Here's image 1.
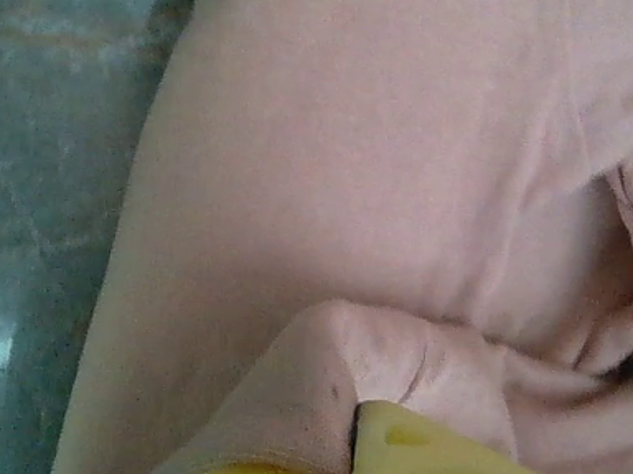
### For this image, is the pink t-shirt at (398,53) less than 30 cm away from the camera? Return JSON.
{"estimate": true}

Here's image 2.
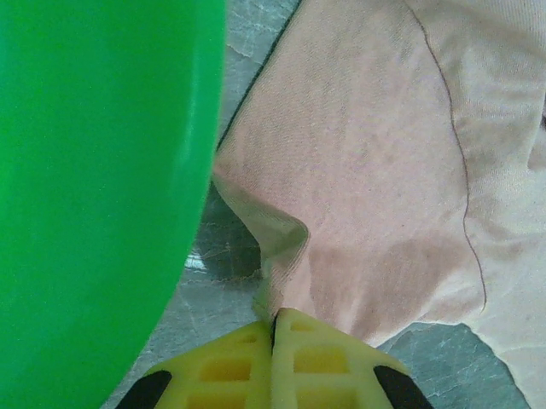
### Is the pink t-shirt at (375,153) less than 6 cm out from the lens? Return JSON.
{"estimate": false}

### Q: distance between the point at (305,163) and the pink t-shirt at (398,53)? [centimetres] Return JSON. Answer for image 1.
{"estimate_cm": 2.5}

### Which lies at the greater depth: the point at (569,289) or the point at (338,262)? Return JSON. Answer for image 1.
{"estimate": "point at (569,289)"}

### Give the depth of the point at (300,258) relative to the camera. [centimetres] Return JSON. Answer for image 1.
{"estimate_cm": 12.0}

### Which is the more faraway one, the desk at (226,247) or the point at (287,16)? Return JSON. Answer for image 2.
{"estimate": "desk at (226,247)"}

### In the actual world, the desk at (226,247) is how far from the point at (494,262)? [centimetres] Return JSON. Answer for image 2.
{"estimate_cm": 17.1}

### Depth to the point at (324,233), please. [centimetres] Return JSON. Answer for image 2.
{"estimate_cm": 16.5}

